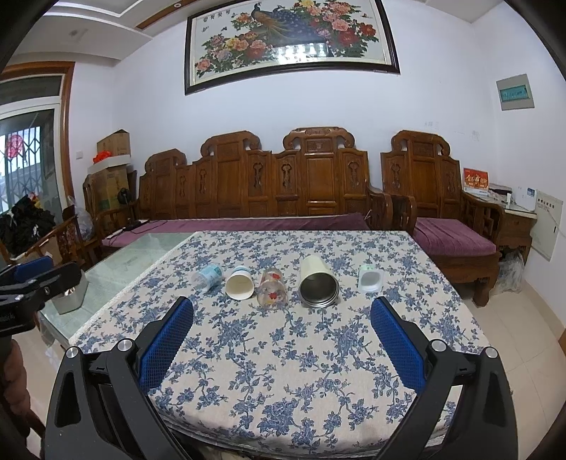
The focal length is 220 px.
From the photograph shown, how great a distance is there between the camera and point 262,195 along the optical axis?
1629 millimetres

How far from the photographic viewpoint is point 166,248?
2.896 feet

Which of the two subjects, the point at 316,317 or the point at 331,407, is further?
the point at 316,317

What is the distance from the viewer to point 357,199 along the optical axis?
4.853 feet

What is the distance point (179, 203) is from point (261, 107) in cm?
108.9

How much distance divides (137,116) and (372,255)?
252.0 cm

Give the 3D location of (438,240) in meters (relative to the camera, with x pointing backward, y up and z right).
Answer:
(-0.921, -0.008, 0.816)

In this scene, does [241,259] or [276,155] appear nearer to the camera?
[241,259]

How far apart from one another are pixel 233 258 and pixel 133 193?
1.950m

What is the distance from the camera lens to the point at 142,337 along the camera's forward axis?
7.2 cm

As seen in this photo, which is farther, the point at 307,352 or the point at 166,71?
the point at 166,71

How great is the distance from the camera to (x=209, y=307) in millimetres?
497

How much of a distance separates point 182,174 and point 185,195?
0.629ft

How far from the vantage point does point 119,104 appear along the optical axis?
1675mm

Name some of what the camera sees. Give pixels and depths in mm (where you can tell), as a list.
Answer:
- red-flowered glass (271, 287)
- small green-white cup (370, 278): 501 mm
- clear blue-printed cup (209, 276)
- cream steel-lined tumbler (317, 281): 485 mm
- white paper cup (240, 283): 519 mm

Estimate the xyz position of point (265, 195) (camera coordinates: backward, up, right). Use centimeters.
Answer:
(-162.4, 32.5, -12.7)

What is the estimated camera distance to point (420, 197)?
1.368 m

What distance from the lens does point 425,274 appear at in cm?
54.2
